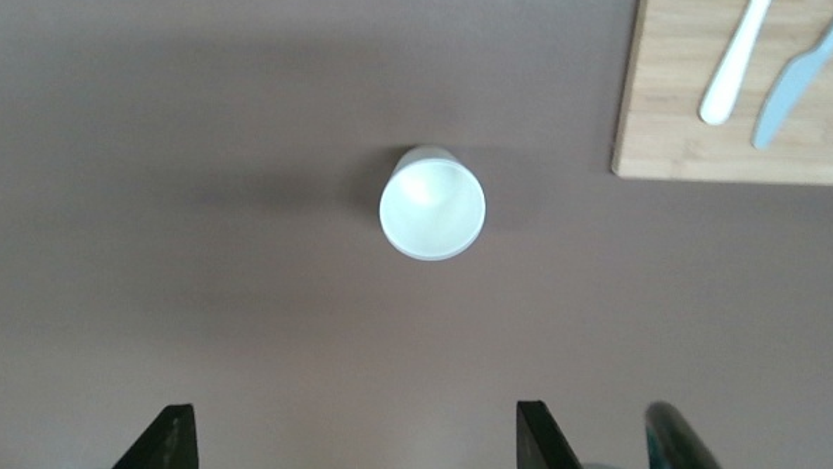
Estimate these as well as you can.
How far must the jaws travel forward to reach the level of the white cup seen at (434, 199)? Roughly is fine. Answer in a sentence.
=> I'd say 290 millimetres.
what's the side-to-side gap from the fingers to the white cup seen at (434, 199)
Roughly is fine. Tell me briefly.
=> Looks like 49 millimetres to the right.
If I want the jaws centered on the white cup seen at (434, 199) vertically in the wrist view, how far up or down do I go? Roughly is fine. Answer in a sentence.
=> The white cup seen at (434, 199) is 37 millimetres up.
